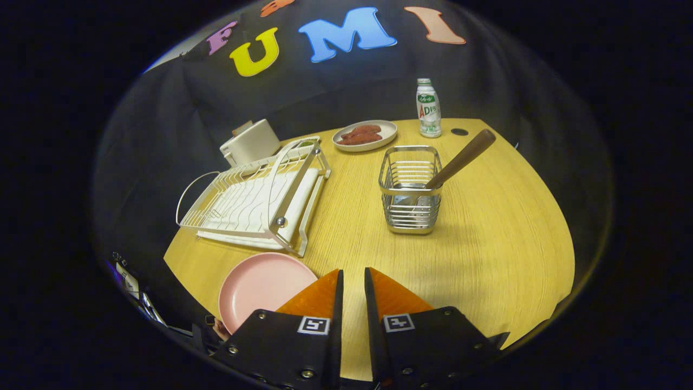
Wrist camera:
The point at (302, 144) is how far from the camera?
Answer: 58.0 cm.
How far away from the viewer does the point at (326, 140) sit?
Answer: 57.9 cm.
Where along the depth axis is the point at (293, 240), counting from the camera?
Answer: 28.1 cm.
Please identify which of the point at (314, 118) and the point at (208, 261) is nearest the camera.
Answer: The point at (208, 261).
How do the point at (480, 266) and the point at (262, 109) compare, which is closer to the camera?
Answer: The point at (480, 266).
How distant is the point at (302, 144) from the point at (293, 240)?
Answer: 43.6 cm.
Taking depth into account, what's the distance between the point at (208, 261) and the point at (262, 109)?
Answer: 73.6 cm.
Estimate, in the real 3D scene, the distance from the point at (314, 118) to the point at (326, 140).
Answer: 17.9 cm.
